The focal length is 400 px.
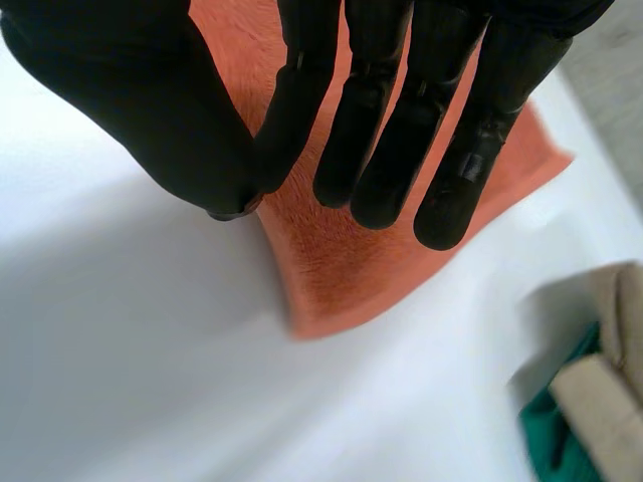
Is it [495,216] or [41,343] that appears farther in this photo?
[495,216]

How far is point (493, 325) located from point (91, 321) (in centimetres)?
25.6

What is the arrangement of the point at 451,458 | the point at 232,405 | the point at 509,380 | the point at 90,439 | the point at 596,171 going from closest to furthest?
the point at 90,439
the point at 232,405
the point at 451,458
the point at 509,380
the point at 596,171

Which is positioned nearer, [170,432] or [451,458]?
[170,432]

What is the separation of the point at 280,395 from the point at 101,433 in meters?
0.07

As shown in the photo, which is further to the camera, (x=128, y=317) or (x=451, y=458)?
(x=451, y=458)

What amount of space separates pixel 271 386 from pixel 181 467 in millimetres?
46

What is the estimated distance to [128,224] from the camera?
0.537 feet

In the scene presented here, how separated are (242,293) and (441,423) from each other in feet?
0.45

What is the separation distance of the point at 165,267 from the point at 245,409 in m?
0.07

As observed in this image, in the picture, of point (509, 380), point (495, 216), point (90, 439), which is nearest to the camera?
point (90, 439)

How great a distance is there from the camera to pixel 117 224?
0.528 feet

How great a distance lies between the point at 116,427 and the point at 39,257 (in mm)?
66

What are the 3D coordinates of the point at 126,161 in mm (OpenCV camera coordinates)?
(-84, -34, 173)

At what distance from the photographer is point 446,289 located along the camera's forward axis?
269 millimetres

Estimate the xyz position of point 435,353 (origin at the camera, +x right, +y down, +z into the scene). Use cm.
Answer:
(7.2, 7.1, 24.1)

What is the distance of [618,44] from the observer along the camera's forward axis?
487mm

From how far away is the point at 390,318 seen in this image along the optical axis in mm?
230

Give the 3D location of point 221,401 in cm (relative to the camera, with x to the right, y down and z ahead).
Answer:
(-3.9, 6.6, 16.0)

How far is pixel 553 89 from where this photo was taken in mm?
543

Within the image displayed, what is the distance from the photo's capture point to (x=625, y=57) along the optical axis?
486 millimetres

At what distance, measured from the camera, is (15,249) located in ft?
0.45

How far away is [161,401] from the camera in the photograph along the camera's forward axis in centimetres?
14.7
